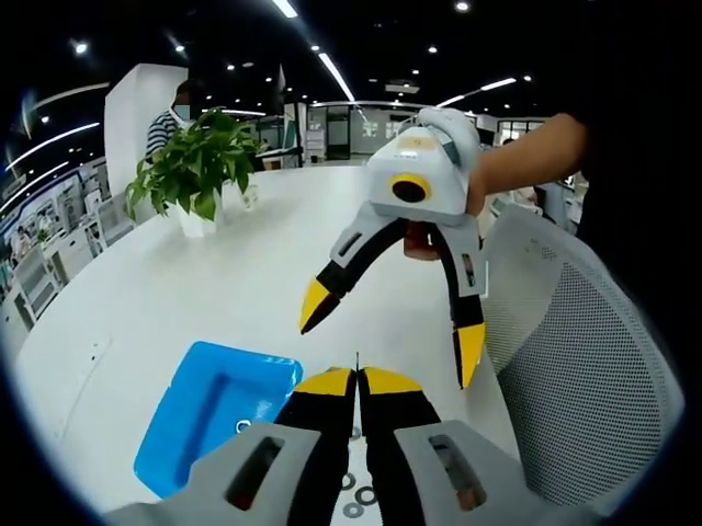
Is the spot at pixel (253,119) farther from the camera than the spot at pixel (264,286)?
yes
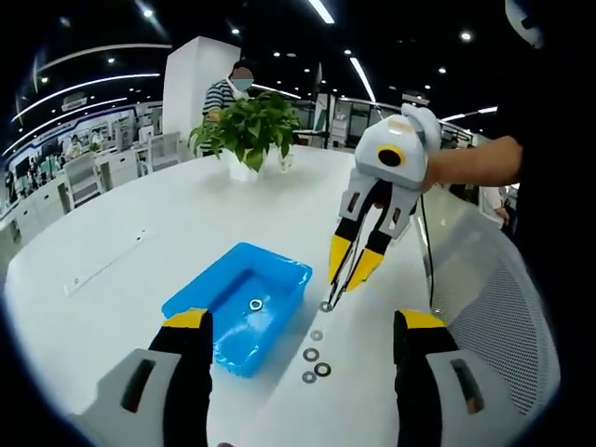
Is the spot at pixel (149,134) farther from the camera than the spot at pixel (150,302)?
yes
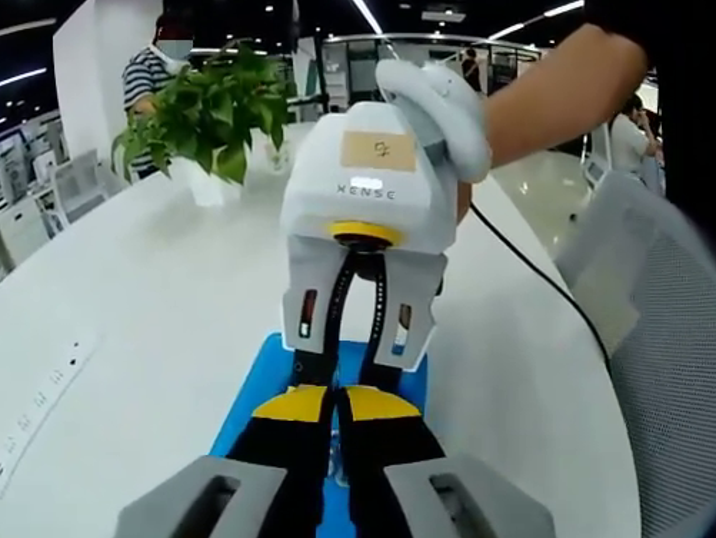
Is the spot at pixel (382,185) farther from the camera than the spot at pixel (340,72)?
no
